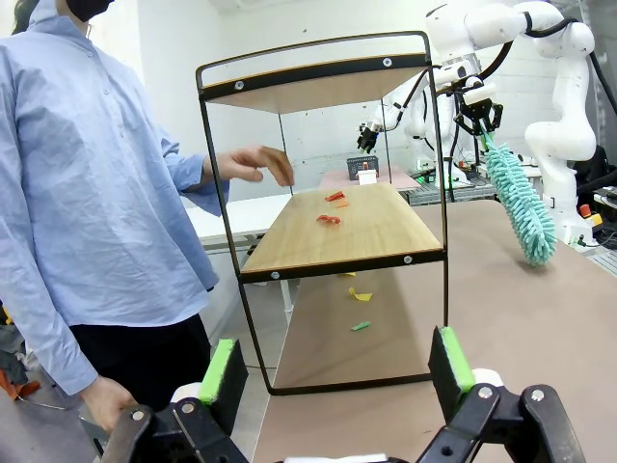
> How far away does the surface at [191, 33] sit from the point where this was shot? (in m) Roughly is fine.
2.35 metres
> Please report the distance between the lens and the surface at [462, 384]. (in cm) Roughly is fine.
10 centimetres
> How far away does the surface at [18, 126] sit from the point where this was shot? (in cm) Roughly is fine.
34 centimetres
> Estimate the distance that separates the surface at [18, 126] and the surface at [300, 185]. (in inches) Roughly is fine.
132 inches
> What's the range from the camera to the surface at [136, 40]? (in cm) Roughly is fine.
160 centimetres
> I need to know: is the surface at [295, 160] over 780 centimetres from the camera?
no
